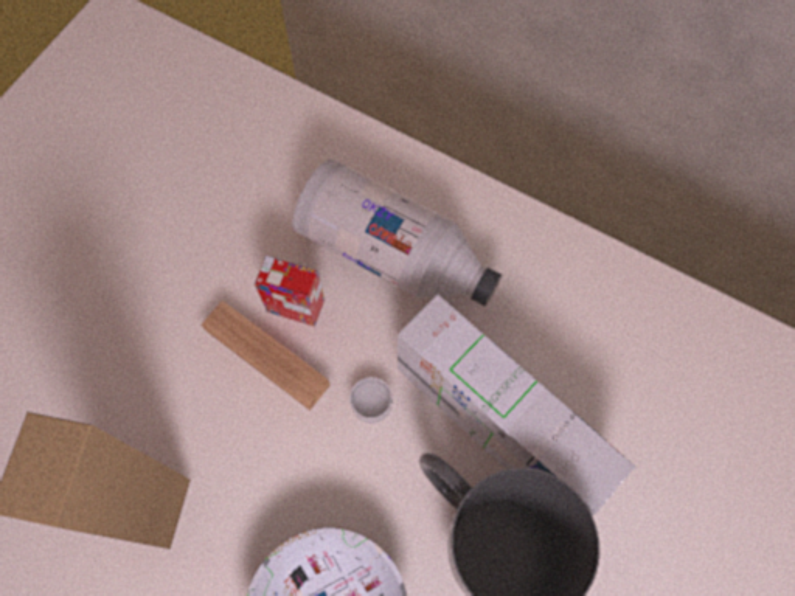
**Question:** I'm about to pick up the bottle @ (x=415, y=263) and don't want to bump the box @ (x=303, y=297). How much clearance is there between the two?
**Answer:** 3.2 centimetres

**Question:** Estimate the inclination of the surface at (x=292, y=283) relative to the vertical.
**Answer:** 90 degrees

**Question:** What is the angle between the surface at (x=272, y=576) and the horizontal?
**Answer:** 66 degrees

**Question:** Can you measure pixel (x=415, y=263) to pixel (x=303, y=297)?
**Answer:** 9.0 centimetres

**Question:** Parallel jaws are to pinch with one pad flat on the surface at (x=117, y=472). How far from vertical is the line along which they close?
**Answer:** 90 degrees

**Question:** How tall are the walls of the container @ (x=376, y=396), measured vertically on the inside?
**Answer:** 1.2 centimetres

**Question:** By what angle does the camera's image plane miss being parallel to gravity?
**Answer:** 69 degrees

